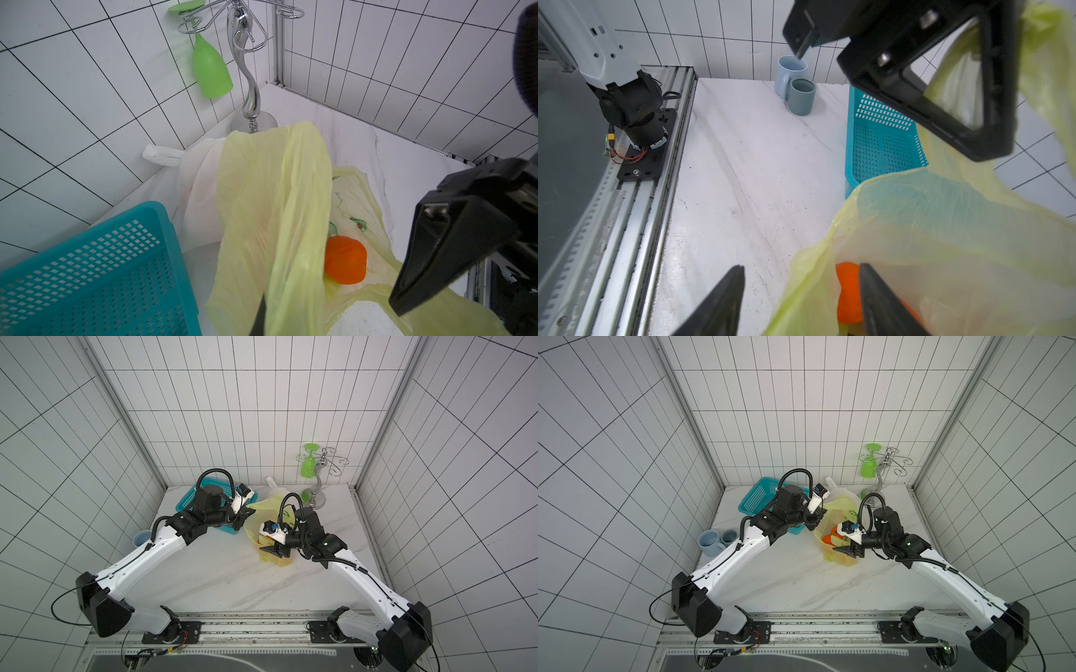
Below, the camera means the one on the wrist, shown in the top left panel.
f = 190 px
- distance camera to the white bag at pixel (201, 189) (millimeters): 329
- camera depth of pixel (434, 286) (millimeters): 109
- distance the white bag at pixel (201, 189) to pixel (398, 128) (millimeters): 614
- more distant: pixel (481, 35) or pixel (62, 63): pixel (481, 35)
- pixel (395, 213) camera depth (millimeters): 427
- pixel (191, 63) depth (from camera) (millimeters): 469
